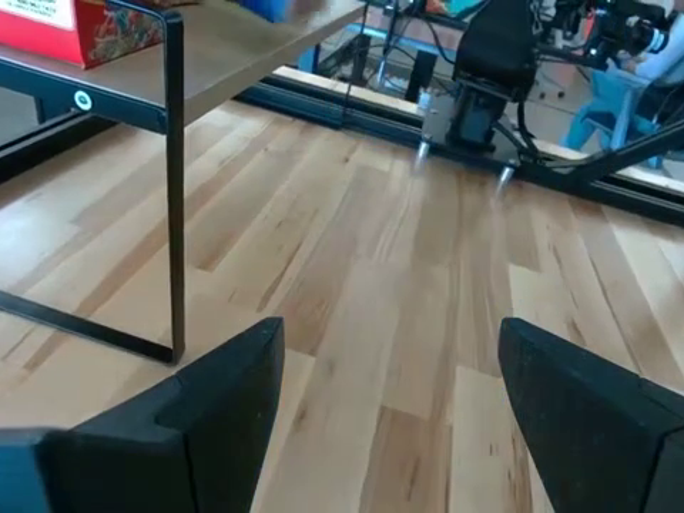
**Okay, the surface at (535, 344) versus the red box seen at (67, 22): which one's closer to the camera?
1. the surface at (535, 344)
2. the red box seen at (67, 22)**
1

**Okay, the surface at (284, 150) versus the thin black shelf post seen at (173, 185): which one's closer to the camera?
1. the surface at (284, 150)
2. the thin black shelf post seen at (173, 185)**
2

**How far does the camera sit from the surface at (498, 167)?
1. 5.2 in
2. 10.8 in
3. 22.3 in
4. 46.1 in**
3

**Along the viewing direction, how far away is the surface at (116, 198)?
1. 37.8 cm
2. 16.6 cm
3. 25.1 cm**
1

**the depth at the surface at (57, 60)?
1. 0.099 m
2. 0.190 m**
2

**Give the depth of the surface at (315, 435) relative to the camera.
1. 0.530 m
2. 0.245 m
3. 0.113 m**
2

